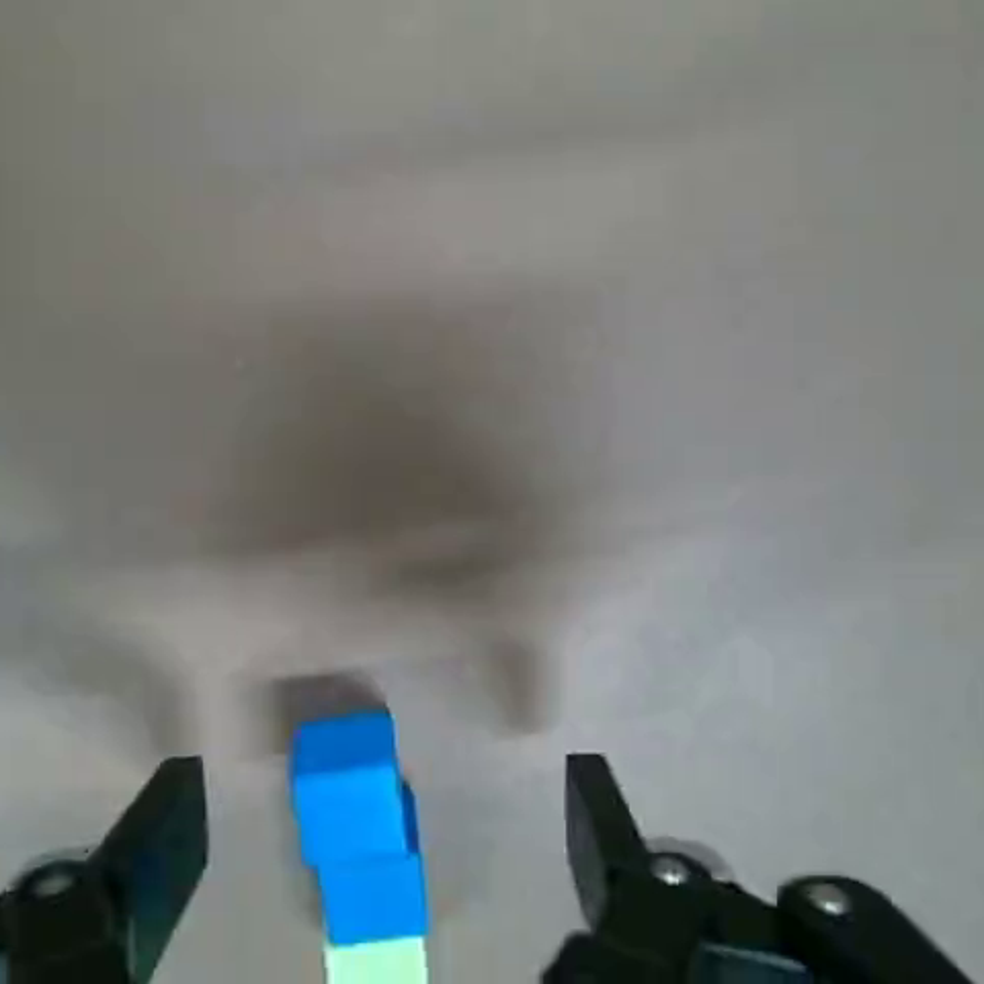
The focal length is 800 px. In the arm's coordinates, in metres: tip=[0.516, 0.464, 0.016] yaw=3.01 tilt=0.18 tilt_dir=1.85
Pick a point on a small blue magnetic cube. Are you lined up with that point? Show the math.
Small blue magnetic cube: pixel (376, 900)
Spot straight below the gripper: (391, 773)
Gap right in the picture ≈ -0.004 m
Gap up in the picture ≈ -0.016 m
Picture right, in the arm's axes = (cos(yaw), sin(yaw)) = (cos(3.01), sin(3.01)) = (-0.991, 0.131)
Picture up, in the arm's axes = (-sin(yaw), cos(yaw)) = (-0.131, -0.991)
Move = gap right × picture right + gap up × picture up = -0.004 × (-0.991, 0.131) + (-0.016) × (-0.131, -0.991) = (0.006, 0.015) m
Target = tip + move = (0.516, 0.464) + (0.006, 0.015) = (0.522, 0.479) m
Length of the move = √(0.006² + 0.015²) = 0.016 m
Lined up (within 0.02 m)? 0.016 < 0.02, so yes
